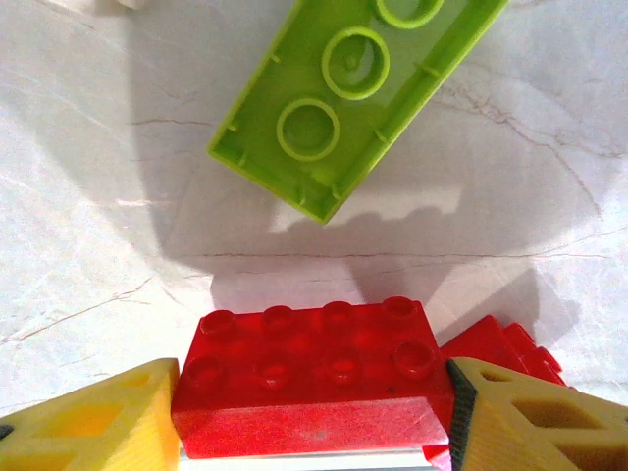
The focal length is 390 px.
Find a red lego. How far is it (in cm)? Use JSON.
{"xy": [280, 380], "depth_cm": 8.0}
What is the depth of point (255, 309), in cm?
12.1
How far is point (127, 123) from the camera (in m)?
0.09
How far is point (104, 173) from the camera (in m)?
0.10
